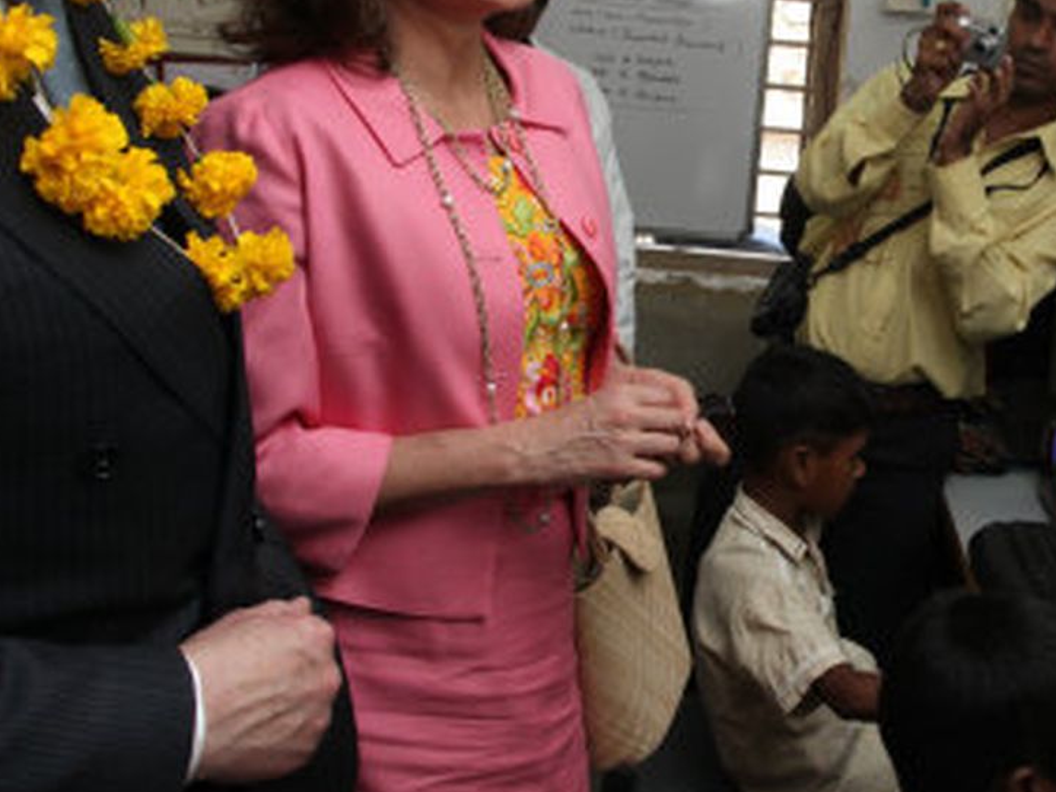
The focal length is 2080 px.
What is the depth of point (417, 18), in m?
1.73
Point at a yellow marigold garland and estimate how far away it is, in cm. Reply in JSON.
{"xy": [13, 35], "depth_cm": 117.3}
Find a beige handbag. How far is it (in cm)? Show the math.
Pixel: (629, 630)
Opposite edges: (629, 482), (629, 765)
Size in pixels = 765 - 482 = 283 px
Actual size ≈ 25.7 cm
Distance = focal length × actual size / size in pixels = 2080 × 25.7 / 283 = 188.9 cm
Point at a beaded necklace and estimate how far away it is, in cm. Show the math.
Pixel: (484, 181)
Opposite edges: (480, 56), (499, 420)
Size in pixels = √((499 - 480)² + (420 - 56)²) = 364 px
Actual size ≈ 31.1 cm
Distance = focal length × actual size / size in pixels = 2080 × 31.1 / 364 = 177.7 cm
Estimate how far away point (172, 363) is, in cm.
124.0
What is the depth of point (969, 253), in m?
2.71
